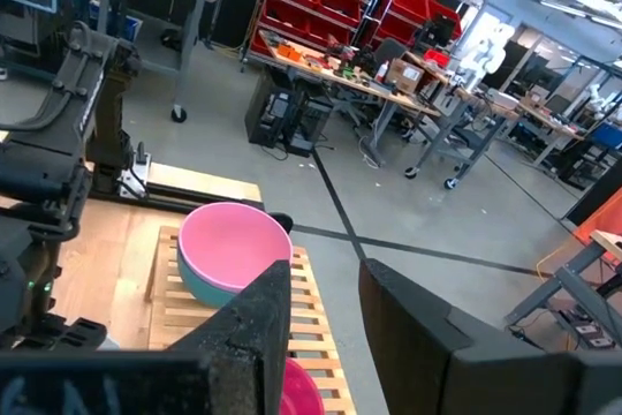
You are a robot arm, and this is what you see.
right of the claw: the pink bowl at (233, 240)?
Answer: No
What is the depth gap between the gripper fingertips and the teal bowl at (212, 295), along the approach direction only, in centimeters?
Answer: 29.0 cm
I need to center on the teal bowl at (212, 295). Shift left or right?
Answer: Left
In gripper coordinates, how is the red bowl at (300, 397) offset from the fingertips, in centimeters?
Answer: Right by 0.3 cm, down by 28.7 cm, forward by 22.1 cm
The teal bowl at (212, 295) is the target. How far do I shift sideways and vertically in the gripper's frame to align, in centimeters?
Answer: Left by 10.3 cm, down by 19.9 cm
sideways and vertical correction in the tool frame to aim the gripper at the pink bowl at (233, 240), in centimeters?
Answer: Left by 9.0 cm, down by 17.2 cm
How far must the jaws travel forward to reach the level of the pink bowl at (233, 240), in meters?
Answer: 0.390 m
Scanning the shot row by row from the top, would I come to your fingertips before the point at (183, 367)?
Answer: Yes
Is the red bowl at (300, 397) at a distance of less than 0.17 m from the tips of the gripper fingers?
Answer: No
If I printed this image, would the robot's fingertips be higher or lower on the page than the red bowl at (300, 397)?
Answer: Higher
